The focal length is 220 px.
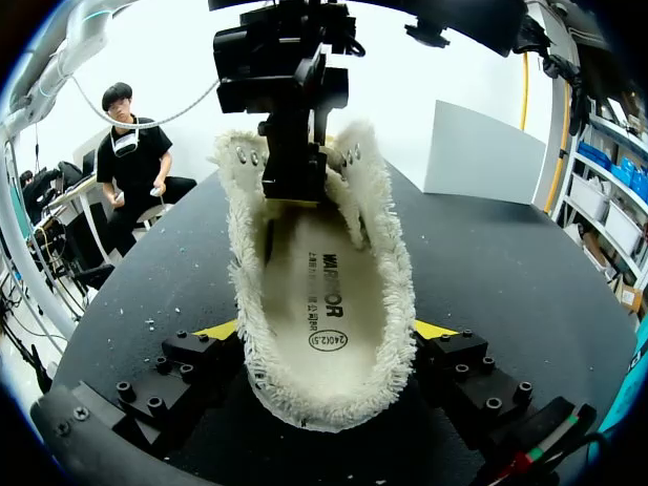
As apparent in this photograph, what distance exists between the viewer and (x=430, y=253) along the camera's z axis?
18.2 cm

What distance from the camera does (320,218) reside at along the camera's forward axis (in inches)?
6.09

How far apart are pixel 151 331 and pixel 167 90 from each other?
1813 millimetres

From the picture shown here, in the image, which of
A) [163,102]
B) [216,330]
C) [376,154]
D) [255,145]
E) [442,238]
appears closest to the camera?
[216,330]

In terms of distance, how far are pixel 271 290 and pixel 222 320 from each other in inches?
1.67

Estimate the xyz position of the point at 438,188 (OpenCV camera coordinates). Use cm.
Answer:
(17.1, -8.2, 29.4)

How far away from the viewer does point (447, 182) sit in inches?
11.35

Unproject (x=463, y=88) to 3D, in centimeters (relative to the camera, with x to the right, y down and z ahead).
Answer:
(67.6, -75.6, 72.2)

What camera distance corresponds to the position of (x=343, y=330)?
102 mm

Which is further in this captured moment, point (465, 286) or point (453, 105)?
point (453, 105)

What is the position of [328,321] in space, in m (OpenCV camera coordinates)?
(0.002, 0.039, 0.106)

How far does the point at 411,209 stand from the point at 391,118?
0.260m

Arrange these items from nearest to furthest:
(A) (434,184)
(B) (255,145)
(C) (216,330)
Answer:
(C) (216,330)
(B) (255,145)
(A) (434,184)

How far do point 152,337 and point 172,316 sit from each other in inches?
0.89

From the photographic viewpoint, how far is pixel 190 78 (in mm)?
1012

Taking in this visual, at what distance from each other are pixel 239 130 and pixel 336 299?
0.369 ft

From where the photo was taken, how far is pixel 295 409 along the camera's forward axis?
0.201 ft

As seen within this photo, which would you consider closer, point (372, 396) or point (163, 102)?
point (372, 396)

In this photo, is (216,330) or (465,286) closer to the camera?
(216,330)

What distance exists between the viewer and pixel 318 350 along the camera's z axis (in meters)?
0.094

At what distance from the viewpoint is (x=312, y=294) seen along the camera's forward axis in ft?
0.391

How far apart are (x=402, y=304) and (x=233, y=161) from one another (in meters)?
0.109

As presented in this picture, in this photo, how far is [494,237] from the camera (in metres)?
0.204
